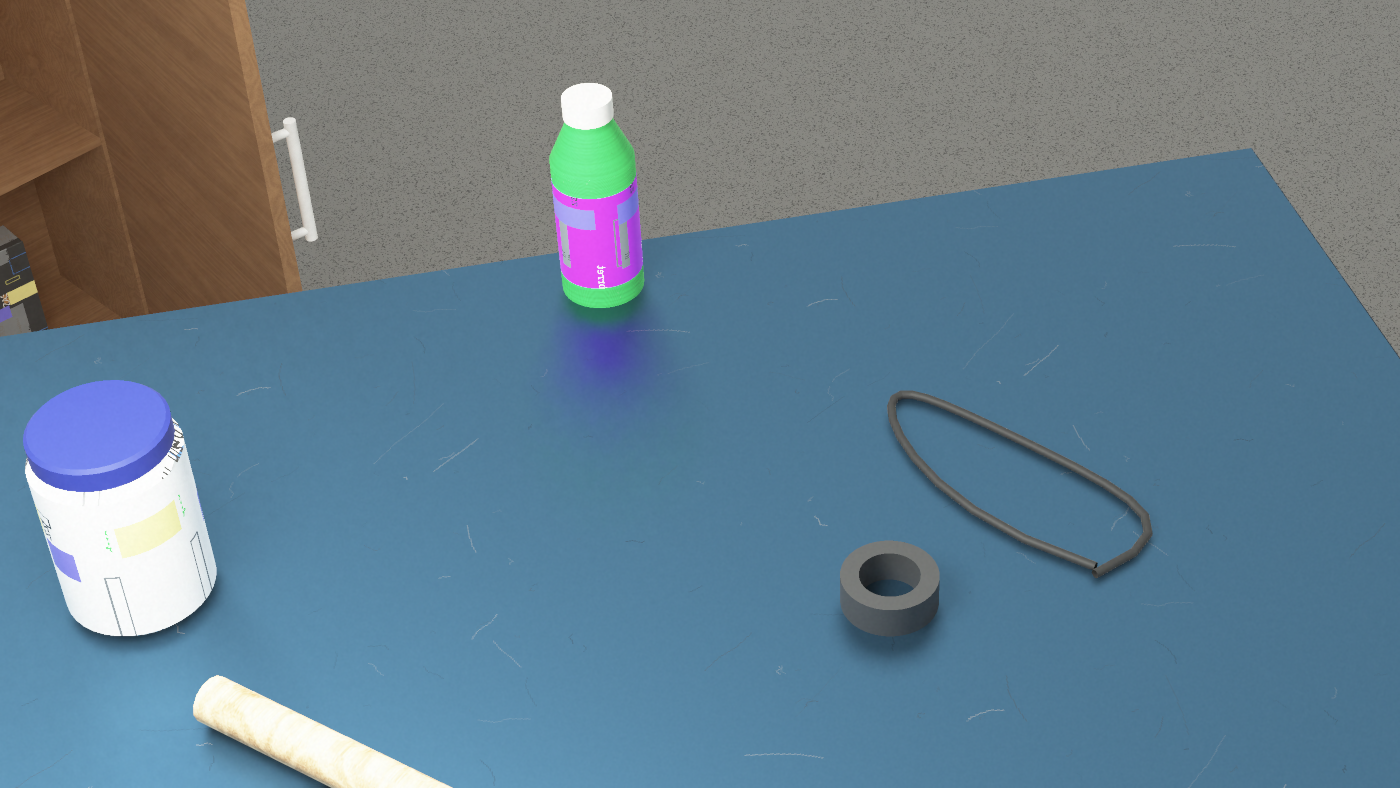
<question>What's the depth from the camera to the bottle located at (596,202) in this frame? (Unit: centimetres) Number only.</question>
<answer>132.9</answer>
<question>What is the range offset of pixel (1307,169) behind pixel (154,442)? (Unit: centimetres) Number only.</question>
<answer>193.7</answer>
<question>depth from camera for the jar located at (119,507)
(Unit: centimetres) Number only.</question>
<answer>111.6</answer>
